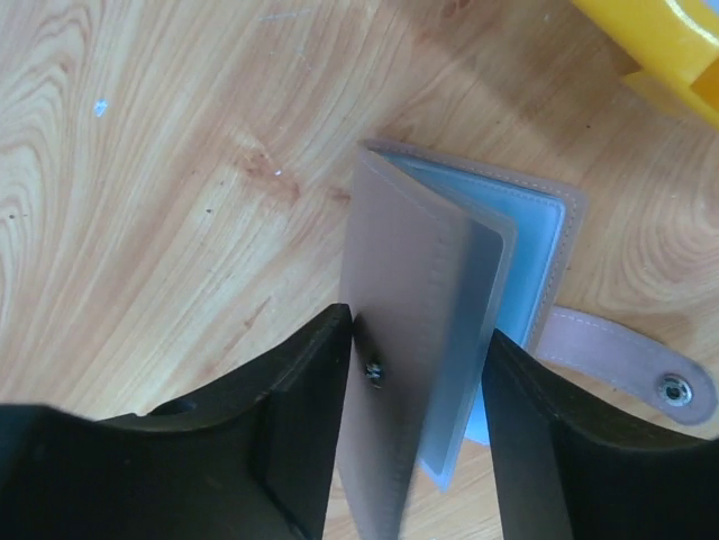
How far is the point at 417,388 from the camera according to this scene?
0.409 ft

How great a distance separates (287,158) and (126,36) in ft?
0.26

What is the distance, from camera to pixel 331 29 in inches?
6.39

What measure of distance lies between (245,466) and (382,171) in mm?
94

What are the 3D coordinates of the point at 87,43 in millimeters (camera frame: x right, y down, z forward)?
(-106, -89, 203)

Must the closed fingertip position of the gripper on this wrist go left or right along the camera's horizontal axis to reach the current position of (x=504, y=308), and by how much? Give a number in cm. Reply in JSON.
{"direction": "right", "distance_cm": 3.6}

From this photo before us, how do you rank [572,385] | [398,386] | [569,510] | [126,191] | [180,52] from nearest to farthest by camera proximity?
[569,510] < [572,385] < [398,386] < [180,52] < [126,191]

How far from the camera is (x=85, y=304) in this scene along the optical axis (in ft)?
0.83

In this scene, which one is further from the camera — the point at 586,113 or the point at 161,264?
the point at 161,264

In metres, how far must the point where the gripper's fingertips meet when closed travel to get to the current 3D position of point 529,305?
0.05

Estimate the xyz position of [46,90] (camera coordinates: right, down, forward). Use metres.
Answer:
(-0.131, -0.075, 0.218)

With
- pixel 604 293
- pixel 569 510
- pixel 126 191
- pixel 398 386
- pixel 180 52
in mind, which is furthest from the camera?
pixel 126 191

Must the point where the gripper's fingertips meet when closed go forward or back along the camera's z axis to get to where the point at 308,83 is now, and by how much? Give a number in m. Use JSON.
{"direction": "forward", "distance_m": 0.023}

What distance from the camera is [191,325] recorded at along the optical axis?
9.11 inches

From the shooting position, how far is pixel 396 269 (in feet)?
0.44

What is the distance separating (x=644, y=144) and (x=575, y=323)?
62 mm

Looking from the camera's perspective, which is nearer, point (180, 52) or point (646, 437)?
point (646, 437)

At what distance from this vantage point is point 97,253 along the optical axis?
23.9 centimetres

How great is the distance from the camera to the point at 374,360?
0.14 m

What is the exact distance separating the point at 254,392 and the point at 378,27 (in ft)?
0.40

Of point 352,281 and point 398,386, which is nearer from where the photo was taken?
point 398,386

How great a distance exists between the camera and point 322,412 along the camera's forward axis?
0.12 metres

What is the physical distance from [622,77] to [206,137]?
0.15 m

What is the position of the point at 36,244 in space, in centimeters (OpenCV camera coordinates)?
(-15.7, -1.2, 25.3)

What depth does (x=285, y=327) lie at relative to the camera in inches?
8.30

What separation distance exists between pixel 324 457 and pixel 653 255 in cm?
11.6

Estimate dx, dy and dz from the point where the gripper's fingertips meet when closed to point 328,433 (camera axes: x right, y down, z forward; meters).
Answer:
(-0.023, 0.023, -0.019)
